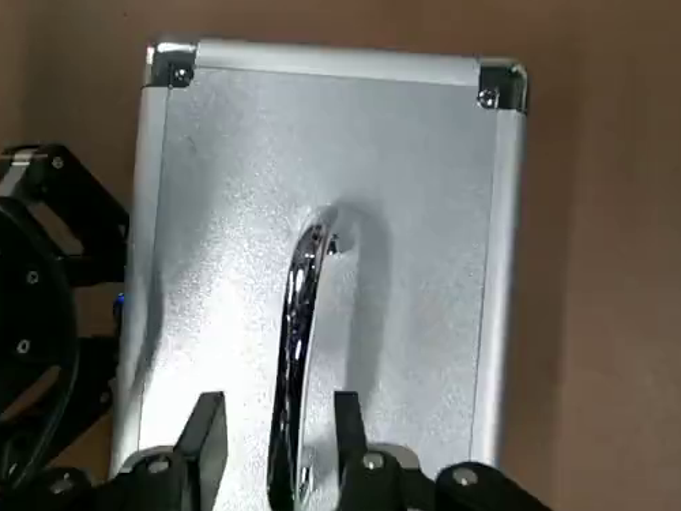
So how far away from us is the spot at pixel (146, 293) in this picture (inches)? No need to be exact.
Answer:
8 in
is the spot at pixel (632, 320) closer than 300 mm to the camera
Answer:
no
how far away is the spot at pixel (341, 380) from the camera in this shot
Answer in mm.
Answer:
214 mm
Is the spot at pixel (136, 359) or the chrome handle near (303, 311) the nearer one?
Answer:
the chrome handle near (303, 311)
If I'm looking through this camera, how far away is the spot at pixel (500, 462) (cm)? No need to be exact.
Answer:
37 cm
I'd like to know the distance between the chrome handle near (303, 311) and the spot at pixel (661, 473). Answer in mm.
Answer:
335 mm
